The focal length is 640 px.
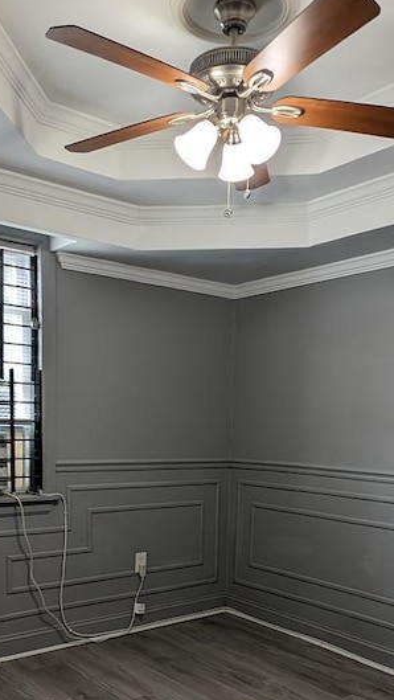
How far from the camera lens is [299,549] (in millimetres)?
3876

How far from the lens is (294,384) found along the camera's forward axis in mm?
4114

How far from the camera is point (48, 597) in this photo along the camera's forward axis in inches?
135

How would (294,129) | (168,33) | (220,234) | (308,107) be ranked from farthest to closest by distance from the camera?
(220,234), (294,129), (168,33), (308,107)

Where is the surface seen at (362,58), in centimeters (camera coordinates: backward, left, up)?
(-248, -56, 95)

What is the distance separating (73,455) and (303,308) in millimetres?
1688

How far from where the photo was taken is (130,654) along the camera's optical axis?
3.34 m

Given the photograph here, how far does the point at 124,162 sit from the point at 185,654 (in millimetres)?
2586

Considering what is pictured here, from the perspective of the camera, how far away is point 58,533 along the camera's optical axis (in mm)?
3534

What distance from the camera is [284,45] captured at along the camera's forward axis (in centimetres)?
176

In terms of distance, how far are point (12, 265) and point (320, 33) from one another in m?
2.33

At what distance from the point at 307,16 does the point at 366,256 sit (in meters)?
2.22

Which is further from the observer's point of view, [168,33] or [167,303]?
[167,303]

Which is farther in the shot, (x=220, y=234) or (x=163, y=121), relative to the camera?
(x=220, y=234)

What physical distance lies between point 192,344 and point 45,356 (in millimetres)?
1104

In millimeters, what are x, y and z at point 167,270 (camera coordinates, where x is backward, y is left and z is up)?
(-4146, 190, 446)

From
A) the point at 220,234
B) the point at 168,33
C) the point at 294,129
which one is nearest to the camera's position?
the point at 168,33

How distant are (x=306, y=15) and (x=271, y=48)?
18cm

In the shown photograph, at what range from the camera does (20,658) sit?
322 cm

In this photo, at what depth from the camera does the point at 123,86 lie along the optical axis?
264cm

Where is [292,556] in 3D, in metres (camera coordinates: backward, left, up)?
(-3.91, -0.62, -1.33)

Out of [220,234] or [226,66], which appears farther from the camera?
[220,234]

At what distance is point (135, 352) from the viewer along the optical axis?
404cm
